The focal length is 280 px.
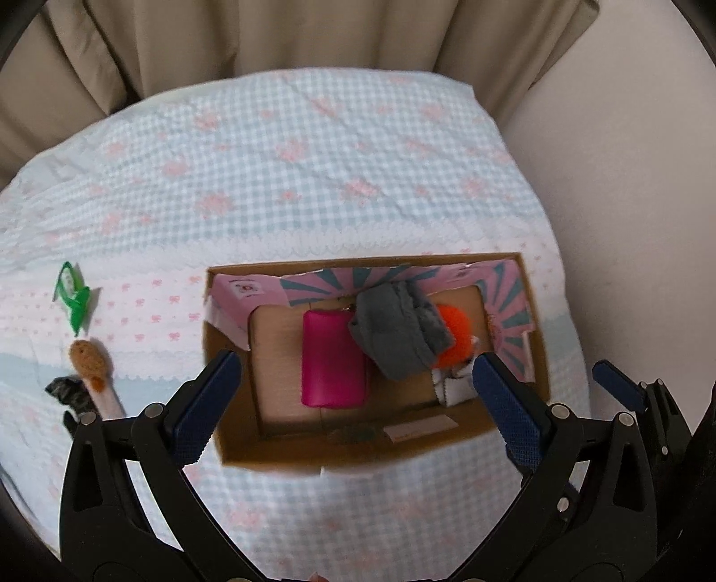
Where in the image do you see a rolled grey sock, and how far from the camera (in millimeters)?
[395,335], 225 millimeters

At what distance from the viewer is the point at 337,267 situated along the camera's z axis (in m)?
0.237

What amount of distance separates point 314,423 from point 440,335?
0.539ft

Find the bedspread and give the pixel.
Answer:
(313,179)

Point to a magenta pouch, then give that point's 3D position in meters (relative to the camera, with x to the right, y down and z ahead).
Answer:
(333, 357), at (-0.024, 0.079, 0.255)

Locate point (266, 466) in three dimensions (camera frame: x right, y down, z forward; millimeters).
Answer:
(-72, 148, 168)

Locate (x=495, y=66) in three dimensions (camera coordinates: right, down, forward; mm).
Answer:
(354, -541, 498)

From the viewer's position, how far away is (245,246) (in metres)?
0.327

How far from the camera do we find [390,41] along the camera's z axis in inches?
17.88

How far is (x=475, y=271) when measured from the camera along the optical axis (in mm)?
282

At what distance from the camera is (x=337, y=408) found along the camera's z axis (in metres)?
0.253

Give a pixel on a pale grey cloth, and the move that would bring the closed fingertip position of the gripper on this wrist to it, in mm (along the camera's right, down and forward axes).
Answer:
(452, 387), offset (98, 83, 131)

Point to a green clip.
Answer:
(73, 296)

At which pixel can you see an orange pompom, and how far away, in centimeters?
(460, 339), 26.0 centimeters

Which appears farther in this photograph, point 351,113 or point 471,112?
point 471,112

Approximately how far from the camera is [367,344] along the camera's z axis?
23.1cm

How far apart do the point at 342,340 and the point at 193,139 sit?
389 millimetres

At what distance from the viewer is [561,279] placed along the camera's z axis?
386mm

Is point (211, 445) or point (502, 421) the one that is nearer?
point (502, 421)

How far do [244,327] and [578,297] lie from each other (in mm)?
652

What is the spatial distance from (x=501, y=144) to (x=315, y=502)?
2.182 feet

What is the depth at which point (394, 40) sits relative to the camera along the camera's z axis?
45.2 cm

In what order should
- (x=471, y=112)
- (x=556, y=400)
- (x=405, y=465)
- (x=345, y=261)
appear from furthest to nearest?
(x=471, y=112), (x=556, y=400), (x=405, y=465), (x=345, y=261)
